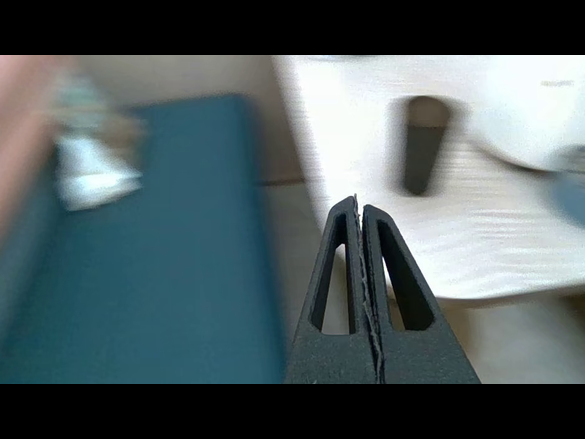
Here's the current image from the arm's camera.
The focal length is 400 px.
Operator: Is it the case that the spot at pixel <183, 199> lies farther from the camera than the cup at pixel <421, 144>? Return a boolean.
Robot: True
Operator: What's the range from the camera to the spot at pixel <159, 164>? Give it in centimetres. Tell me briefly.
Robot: 123.2 centimetres from the camera.
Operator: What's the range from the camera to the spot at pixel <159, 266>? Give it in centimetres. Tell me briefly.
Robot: Its depth is about 92.8 centimetres.
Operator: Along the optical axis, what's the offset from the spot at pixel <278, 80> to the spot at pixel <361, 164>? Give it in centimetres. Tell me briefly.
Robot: I'd say -88.2 centimetres.
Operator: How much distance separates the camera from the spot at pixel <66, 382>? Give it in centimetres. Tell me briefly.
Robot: Close to 74.9 centimetres.
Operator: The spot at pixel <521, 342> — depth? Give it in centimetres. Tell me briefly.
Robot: It's about 114.3 centimetres away.
